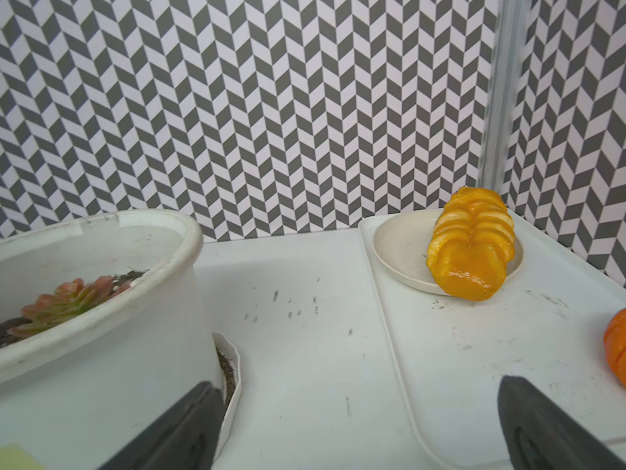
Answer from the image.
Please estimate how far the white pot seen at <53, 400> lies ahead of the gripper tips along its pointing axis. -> About 0.9 inches.
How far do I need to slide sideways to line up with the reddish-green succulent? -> It comes to 7.1 inches left.
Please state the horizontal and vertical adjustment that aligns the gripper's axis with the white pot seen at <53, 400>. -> The gripper should go 5.3 inches left and 1.7 inches down.
